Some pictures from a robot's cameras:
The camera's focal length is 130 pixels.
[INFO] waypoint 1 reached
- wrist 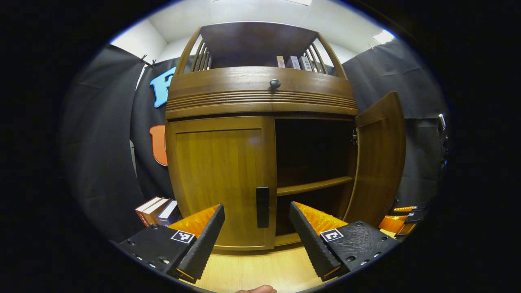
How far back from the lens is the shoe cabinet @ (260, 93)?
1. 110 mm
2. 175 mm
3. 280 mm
3.

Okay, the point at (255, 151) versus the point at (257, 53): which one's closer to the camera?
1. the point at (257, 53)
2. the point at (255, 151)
2.

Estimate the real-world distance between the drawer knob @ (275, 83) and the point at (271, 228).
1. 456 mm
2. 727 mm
1.

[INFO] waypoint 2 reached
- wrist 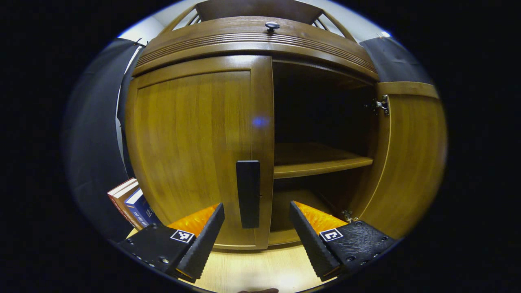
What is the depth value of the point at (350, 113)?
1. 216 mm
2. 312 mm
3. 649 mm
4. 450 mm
2.

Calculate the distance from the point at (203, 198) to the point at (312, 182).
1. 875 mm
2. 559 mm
2.

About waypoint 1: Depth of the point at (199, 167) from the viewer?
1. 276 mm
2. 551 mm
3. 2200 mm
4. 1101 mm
1.

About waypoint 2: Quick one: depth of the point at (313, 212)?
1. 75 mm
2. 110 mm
2.

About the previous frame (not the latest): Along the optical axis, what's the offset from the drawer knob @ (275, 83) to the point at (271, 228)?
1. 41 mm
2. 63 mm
2.

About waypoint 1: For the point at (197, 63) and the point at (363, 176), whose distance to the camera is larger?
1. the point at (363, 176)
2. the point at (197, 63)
2.

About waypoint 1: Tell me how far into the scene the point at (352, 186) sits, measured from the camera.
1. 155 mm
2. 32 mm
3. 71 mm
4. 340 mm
4.

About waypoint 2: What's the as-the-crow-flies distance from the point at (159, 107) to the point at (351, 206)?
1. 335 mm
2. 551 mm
2.

